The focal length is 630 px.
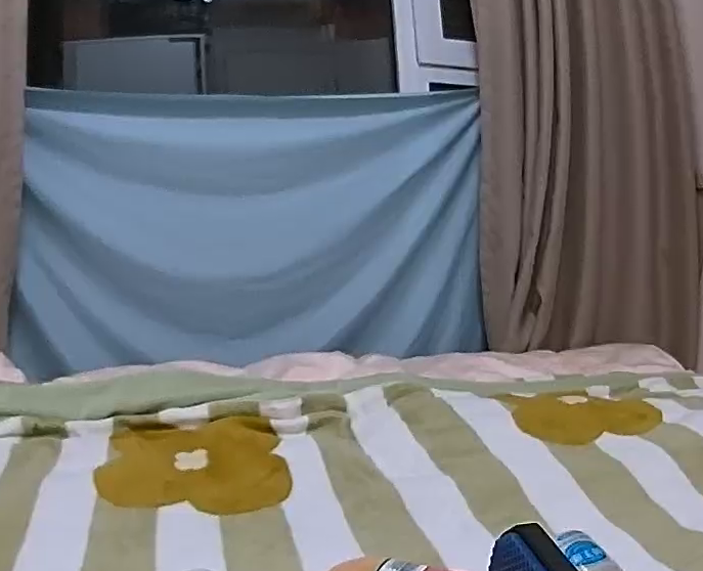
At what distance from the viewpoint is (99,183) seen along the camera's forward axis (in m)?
1.28

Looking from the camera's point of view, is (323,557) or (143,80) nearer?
(323,557)

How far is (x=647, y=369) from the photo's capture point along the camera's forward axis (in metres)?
1.40

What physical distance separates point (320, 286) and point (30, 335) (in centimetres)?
66.7

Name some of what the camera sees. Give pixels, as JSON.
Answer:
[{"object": "blue-label cup", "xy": [590, 555]}]

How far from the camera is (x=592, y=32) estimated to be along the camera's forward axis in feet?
4.23

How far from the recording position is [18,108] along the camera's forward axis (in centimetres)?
112.5

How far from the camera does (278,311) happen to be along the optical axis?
1.42 m

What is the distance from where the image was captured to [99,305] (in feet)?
4.26

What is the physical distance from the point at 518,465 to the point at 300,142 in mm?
889

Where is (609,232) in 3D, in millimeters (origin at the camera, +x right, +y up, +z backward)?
(631, 138, -1446)

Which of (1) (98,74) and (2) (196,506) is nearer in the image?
(2) (196,506)

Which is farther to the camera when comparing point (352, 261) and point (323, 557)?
point (352, 261)

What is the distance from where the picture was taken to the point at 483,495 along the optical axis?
725 mm

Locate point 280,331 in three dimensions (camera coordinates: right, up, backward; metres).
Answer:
(-0.160, -0.103, -1.429)

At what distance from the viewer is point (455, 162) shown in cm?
149.7

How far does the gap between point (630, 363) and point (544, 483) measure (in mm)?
812

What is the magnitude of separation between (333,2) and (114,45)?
542 millimetres
